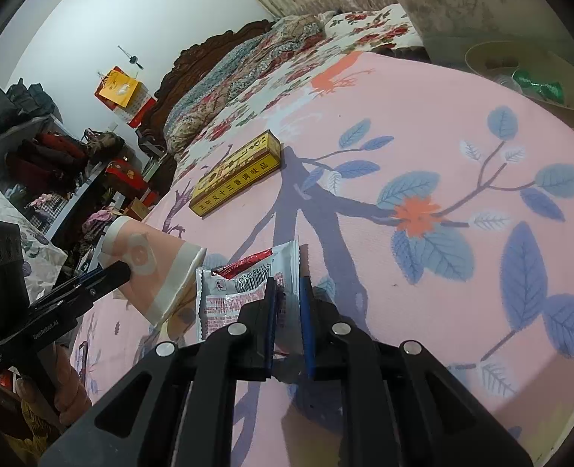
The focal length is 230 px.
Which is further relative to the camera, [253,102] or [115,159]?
[115,159]

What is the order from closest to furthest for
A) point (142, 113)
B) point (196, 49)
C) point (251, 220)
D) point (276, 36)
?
point (251, 220) → point (276, 36) → point (196, 49) → point (142, 113)

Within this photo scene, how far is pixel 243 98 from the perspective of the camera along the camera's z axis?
1097 millimetres

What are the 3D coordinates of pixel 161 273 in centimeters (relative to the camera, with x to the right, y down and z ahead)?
(-9.6, 3.1, 15.6)

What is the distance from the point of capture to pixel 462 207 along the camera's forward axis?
0.323ft

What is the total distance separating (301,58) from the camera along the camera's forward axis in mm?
949

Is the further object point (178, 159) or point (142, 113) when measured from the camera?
point (142, 113)

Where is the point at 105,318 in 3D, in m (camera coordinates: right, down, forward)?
(-0.376, 0.178, 0.344)

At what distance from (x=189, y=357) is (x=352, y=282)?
88mm

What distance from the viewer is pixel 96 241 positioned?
1.215m

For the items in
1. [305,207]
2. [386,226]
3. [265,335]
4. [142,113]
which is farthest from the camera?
[142,113]

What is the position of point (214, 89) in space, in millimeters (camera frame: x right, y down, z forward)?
(-542, -1078, 1434)

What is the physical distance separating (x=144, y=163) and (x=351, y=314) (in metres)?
2.603

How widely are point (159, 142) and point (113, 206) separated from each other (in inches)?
32.07

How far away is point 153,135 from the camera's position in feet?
6.228

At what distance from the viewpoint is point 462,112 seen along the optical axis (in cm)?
12.4

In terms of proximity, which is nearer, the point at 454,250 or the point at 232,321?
the point at 454,250

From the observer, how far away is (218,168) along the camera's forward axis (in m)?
0.275

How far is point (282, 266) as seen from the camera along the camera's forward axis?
14.2cm

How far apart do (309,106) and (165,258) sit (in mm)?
278

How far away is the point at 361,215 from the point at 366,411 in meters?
0.114

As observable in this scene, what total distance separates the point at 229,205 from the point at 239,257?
0.085 metres

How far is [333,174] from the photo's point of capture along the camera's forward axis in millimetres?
176
